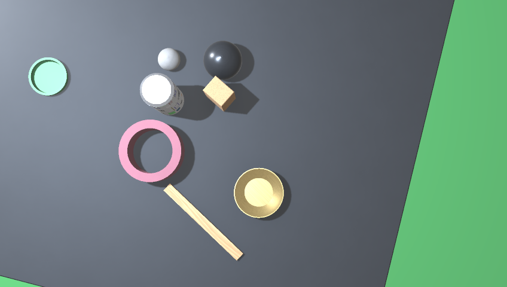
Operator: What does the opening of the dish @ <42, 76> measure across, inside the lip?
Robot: around 59 mm
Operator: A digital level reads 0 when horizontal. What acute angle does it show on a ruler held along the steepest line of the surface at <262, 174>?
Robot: around 52°
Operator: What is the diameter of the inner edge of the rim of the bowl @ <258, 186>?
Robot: around 82 mm
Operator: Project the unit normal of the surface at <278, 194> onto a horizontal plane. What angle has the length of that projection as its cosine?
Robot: around 35°
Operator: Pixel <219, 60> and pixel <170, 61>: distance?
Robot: around 91 mm
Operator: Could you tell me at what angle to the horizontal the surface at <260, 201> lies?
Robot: around 0°
